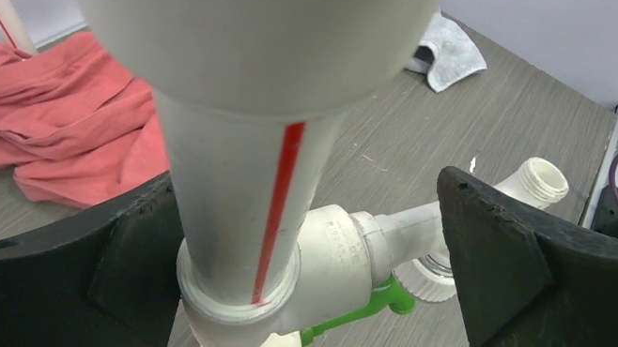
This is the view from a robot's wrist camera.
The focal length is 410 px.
**Question:** What side-to-side motion aligns the claw with the white red-striped pipe @ (228, 169)? Use centimeters.
**Answer:** left by 1.3cm

